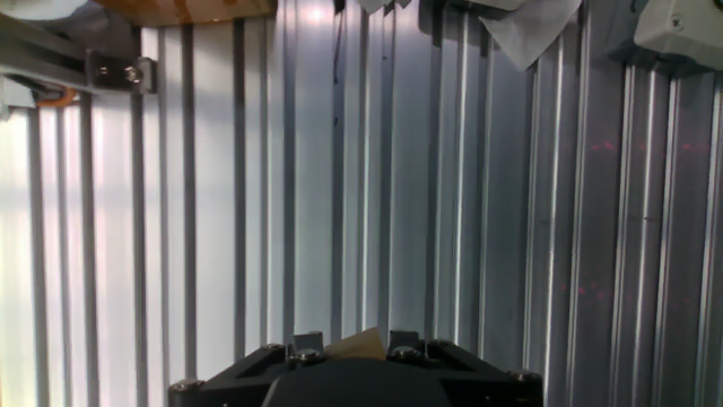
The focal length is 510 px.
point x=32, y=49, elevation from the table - 4.0 inches.
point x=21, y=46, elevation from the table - 4.4 inches.
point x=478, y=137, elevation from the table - 0.0 inches.
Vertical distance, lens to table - 16.5 inches.
